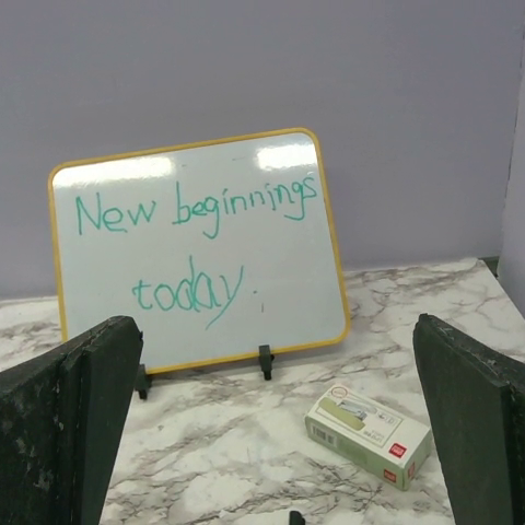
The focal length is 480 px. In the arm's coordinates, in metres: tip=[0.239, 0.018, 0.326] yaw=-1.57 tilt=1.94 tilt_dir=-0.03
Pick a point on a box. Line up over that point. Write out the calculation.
Box: pixel (358, 427)
Spot straight below the gripper: below the picture
Gap right in the picture ≈ 0.041 m
Gap up in the picture ≈ 0.205 m
Picture right, in the arm's axes = (cos(yaw), sin(yaw)) = (cos(-1.57), sin(-1.57)) = (0.001, -1.000)
Picture up, in the arm's axes = (-sin(yaw), cos(yaw)) = (1.000, 0.001)
Move = gap right · picture right + gap up · picture up = 0.041 · (0.001, -1.000) + 0.205 · (1.000, 0.001) = (0.205, -0.041) m
Goal = tip + move = (0.239, 0.018) + (0.205, -0.041) = (0.444, -0.023) m
Distance to move = √(0.205² + (-0.041)²) = 0.209 m
Lined up to begin with (within 0.02 m)? 0.209 ≥ 0.02, so no
